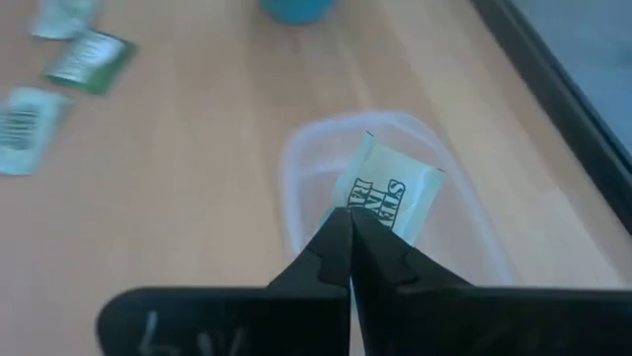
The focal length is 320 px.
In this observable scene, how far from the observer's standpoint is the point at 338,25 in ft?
0.922

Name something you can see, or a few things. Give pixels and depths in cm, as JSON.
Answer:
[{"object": "bin", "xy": [459, 237], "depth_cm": 20.8}]

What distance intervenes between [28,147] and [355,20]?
263 millimetres

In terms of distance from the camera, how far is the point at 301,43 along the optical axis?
26.6 cm

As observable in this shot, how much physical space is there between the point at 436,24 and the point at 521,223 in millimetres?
196

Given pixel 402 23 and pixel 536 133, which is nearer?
pixel 536 133

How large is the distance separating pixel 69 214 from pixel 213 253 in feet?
0.283

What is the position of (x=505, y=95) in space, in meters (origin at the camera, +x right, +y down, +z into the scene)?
(0.162, -0.071, 0.272)

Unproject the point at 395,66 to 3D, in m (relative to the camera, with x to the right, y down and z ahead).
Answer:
(0.067, -0.094, 0.269)

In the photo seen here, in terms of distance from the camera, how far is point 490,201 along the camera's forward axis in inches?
8.91

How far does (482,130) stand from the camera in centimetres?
25.3

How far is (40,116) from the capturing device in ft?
0.673

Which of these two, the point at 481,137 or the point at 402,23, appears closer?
the point at 481,137

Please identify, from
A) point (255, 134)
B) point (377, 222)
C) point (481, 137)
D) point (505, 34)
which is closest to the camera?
point (377, 222)

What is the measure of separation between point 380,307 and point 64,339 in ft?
0.564

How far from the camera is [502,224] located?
219 mm

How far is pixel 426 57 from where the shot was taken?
27.9 centimetres

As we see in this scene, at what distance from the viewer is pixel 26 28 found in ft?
0.768
